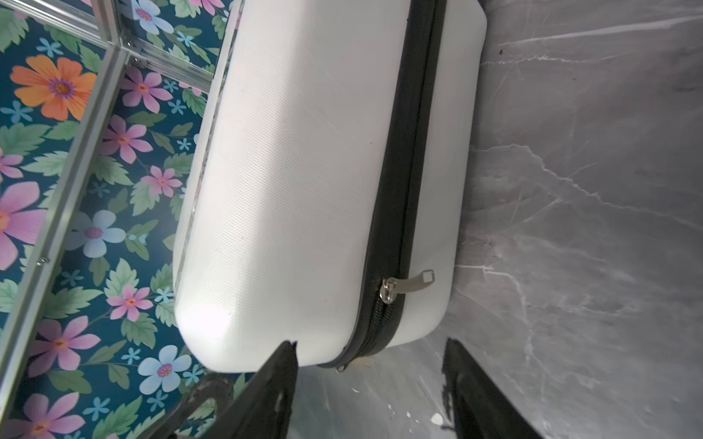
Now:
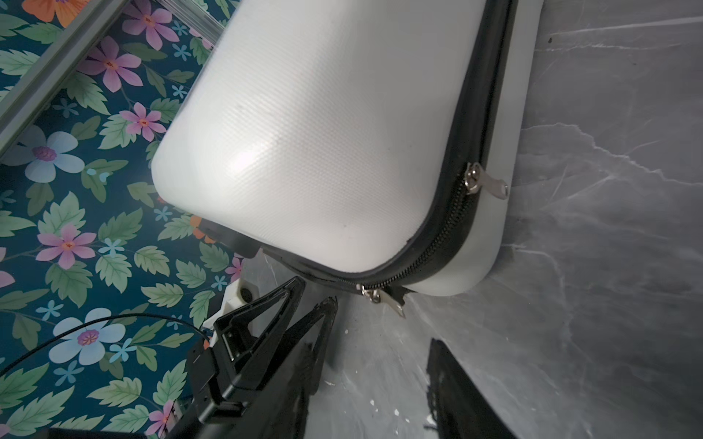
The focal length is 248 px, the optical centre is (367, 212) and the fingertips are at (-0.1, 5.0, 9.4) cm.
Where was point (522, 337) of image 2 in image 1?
[496, 350]
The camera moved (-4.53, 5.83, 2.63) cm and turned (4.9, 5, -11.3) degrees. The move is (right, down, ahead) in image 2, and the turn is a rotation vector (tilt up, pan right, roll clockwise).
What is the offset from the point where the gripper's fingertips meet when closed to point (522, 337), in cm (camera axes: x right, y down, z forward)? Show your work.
Same point in image 1: (496, 350)
Lens distortion: small
Without the rotation = (496, 350) rotated by (-4.9, -5, 11.3) degrees = (444, 395)
Parallax in x = 444 − 522 = -78 px
Pixels from centre = 444 − 367 = 77 px
Depth = (focal length × move right − pixels from centre × move ahead) ÷ parallax = (248 × (-4.53) − 77 × 2.63) ÷ (-78) = (-1123.44 − 202.51) ÷ (-78) = -1325.95 ÷ (-78) = 17.0 cm
Right of the camera ≈ 10.7 cm
Down from the camera ≈ 8.0 cm
From the fingertips = (right, down, depth) − fingertips = (10.7, 8.0, 17.0) − (-0.1, 5.0, 9.4) = (10.8, 3.0, 7.6) cm
Is that point where the fingertips would close? no
